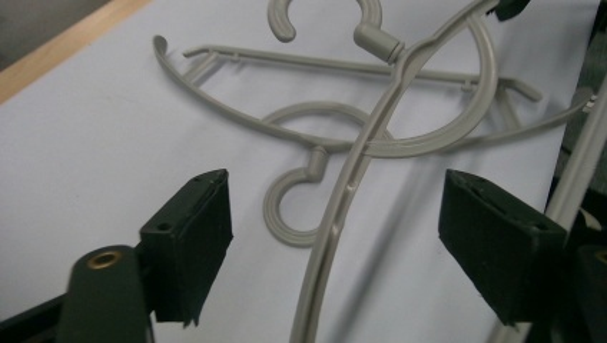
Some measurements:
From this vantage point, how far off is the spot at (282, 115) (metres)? Roughly 0.286 m
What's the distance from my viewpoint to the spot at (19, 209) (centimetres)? Roughly 25.7 cm
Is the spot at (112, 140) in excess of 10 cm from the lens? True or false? True
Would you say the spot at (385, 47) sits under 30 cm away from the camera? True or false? True
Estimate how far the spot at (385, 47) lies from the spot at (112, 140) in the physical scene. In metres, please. Roughly 0.260 m
